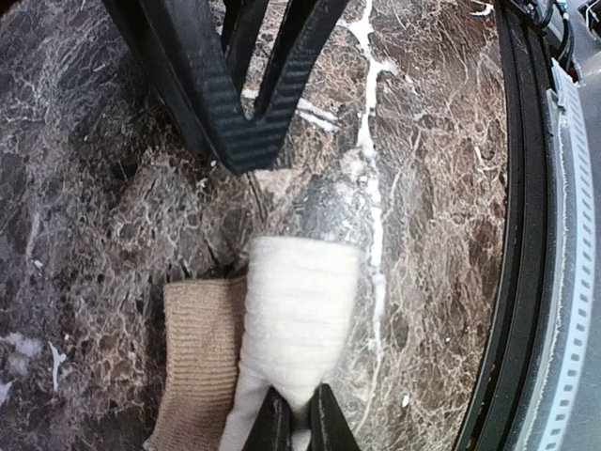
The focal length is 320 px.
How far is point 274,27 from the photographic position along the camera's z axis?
136 millimetres

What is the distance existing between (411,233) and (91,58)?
6.37 inches

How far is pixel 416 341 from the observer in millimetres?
125

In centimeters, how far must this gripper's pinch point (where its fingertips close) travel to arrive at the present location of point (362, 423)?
4.4

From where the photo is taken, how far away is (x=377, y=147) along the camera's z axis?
0.449ft

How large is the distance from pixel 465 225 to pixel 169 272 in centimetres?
13.4

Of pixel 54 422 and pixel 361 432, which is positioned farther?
pixel 361 432

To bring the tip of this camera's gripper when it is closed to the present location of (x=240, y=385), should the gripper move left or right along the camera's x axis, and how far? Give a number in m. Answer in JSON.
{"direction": "left", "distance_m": 0.018}

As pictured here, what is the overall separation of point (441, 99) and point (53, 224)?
7.62 inches

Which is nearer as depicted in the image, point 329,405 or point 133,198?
point 329,405

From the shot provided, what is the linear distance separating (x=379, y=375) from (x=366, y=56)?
0.493 feet

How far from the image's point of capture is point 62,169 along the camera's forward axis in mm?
100

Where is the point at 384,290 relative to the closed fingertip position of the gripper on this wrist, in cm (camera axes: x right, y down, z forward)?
(3.5, -2.6, 3.5)

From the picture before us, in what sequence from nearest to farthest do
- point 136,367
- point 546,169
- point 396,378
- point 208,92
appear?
point 208,92
point 136,367
point 396,378
point 546,169

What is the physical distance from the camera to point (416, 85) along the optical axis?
6.00 inches

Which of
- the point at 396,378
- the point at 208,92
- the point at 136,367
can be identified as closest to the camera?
the point at 208,92

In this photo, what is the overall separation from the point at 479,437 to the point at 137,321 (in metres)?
0.174

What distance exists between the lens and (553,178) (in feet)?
0.577

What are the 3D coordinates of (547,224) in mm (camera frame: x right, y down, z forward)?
(167, -2, 166)

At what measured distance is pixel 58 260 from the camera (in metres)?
0.095

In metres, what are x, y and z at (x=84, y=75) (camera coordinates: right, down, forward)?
(-0.089, -0.065, 0.108)

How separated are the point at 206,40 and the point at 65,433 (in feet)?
0.449

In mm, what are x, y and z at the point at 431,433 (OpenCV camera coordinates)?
(64, 96, 119)

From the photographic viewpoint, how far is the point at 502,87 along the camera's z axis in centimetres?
17.9

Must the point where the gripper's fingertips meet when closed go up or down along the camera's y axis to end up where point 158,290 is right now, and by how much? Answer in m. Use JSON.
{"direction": "up", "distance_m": 0.030}

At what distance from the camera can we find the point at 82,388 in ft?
0.290

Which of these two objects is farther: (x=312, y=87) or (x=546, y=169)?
(x=546, y=169)
